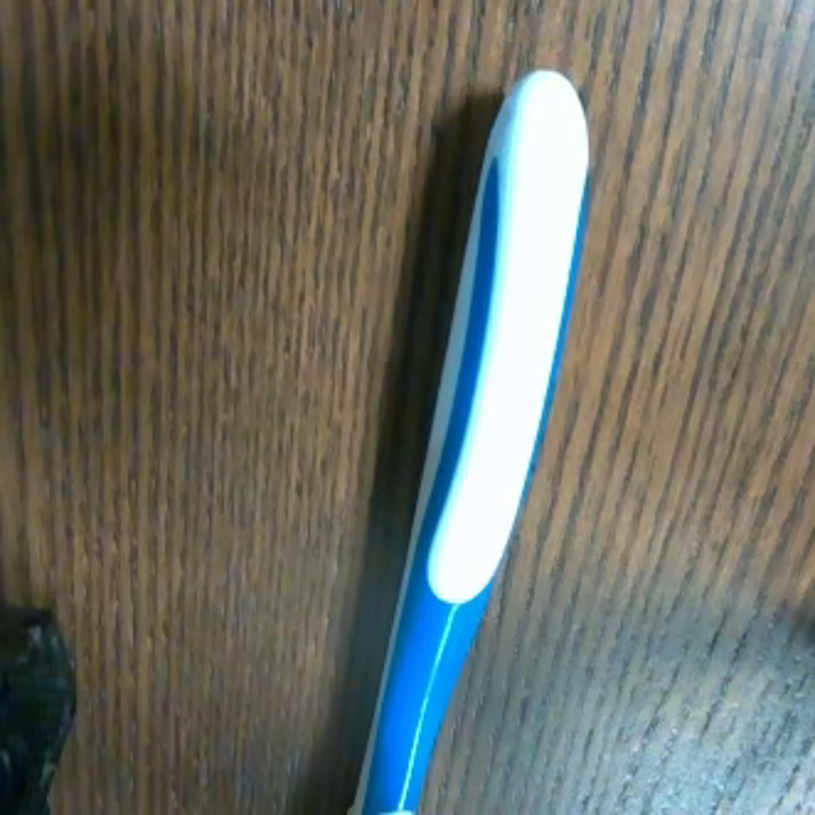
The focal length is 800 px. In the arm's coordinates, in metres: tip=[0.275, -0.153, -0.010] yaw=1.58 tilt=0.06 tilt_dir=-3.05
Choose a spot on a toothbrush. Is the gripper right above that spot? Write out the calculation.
Toothbrush: pixel (530, 200)
Going straight down, the gripper lands at: (454, 662)
Gap right in the picture ≈ 0.006 m
Gap up in the picture ≈ 0.056 m
Picture right, in the arm's axes = (cos(yaw), sin(yaw)) = (cos(1.58), sin(1.58)) = (-0.009, 1.000)
Picture up, in the arm's axes = (-sin(yaw), cos(yaw)) = (-1.000, -0.009)
Move = gap right * picture right + gap up * picture up = 0.006 * (-0.009, 1.000) + 0.056 * (-1.000, -0.009) = (-0.056, 0.005) m
Target = tip + move = (0.275, -0.153) + (-0.056, 0.005) = (0.219, -0.148) m
Length of the move = sqrt((-0.056)^2 + 0.005^2) = 0.056 m
Lined up (within 0.02 m)? 0.056 >= 0.02, so no
